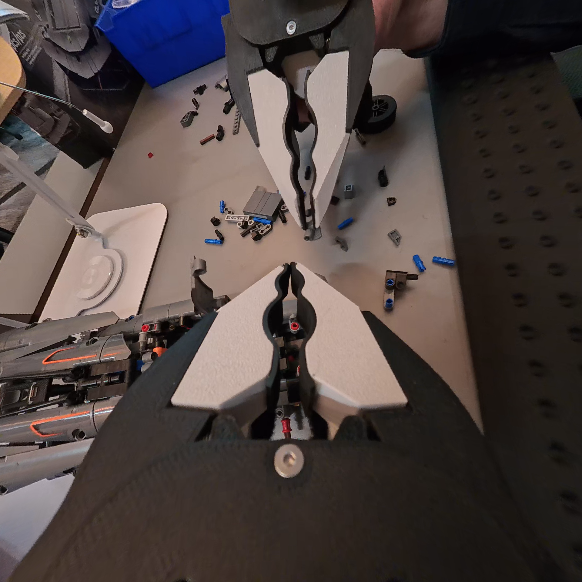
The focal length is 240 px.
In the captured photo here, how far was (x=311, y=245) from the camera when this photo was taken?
248 millimetres

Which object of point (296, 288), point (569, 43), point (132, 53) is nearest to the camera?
point (296, 288)

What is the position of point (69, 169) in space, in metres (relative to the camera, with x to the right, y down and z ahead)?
(-0.425, -0.234, 0.469)

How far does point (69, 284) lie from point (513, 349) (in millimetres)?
480

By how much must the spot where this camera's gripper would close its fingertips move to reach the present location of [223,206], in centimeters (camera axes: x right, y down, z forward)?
(-8.3, -8.9, 14.9)

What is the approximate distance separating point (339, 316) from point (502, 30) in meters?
0.303

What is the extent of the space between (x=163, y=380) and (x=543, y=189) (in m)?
0.269

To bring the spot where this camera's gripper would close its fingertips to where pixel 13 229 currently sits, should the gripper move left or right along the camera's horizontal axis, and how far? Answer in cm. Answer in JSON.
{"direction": "left", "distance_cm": 227.4}

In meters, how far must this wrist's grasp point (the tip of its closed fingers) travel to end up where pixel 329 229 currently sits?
0.115

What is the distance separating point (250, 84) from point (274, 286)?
14.2 centimetres

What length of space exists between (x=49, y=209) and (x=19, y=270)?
0.394 ft

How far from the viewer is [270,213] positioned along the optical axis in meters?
0.266

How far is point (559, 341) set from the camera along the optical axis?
147mm

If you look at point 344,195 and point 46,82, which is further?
point 46,82

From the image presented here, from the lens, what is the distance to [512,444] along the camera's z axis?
0.141m

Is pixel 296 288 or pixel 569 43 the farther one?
pixel 569 43

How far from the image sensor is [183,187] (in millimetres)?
343

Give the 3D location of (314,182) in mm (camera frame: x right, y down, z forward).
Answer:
(17, -75, 170)

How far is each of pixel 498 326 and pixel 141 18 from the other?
0.625 meters

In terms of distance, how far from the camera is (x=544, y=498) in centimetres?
12.7

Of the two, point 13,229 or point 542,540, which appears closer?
point 542,540

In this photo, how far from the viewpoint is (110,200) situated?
387mm

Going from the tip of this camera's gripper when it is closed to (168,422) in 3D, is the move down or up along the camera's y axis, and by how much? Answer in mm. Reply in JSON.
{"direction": "down", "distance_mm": 47}

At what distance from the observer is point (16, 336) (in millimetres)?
194

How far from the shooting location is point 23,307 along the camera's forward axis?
0.356m

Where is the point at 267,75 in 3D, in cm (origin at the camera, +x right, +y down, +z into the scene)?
(-1.5, -13.6, 15.4)

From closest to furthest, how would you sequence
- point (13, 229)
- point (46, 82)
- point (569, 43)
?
1. point (569, 43)
2. point (46, 82)
3. point (13, 229)
